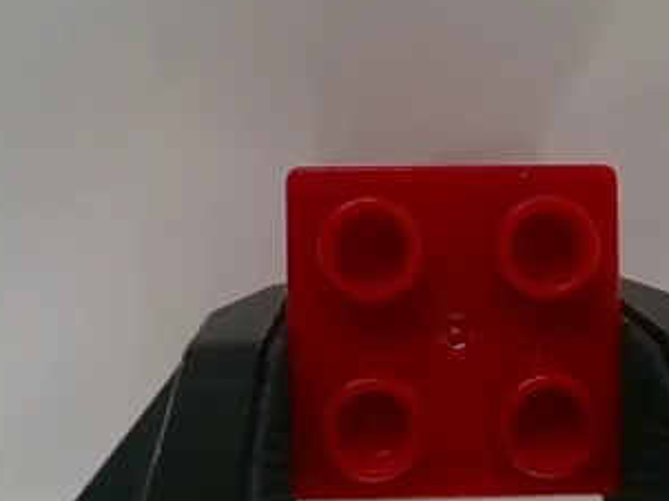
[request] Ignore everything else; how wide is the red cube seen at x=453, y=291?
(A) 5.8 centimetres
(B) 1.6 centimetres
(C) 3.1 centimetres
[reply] (C)
